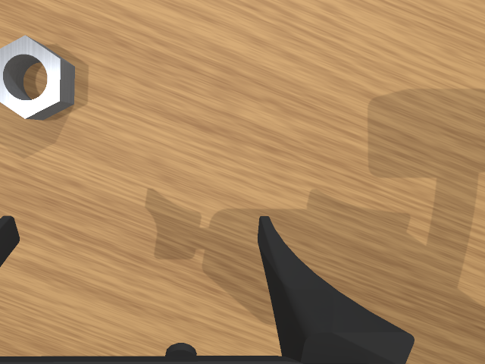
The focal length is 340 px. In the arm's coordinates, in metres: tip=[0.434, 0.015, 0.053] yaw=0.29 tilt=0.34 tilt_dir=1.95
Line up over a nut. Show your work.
Nut: pixel (15, 70)
Going straight down, the gripper lands at: (166, 192)
Error right in the image ≈ -0.071 m
Error up in the image ≈ 0.060 m
Image right, in the arm's axes = (cos(yaw), sin(yaw)) = (cos(0.29), sin(0.29)) = (0.958, 0.286)
Image up, in the arm's axes = (-sin(yaw), cos(yaw)) = (-0.286, 0.958)
Move = error right · image right + error up · image up = -0.071 · (0.958, 0.286) + 0.060 · (-0.286, 0.958) = (-0.085, 0.037) m
Goal = tip + move = (0.434, 0.015) + (-0.085, 0.037) = (0.349, 0.052) m
Distance to move = √((-0.085)² + 0.037²) = 0.093 m
Lined up before moving (within 0.02 m)? 0.093 ≥ 0.02, so no
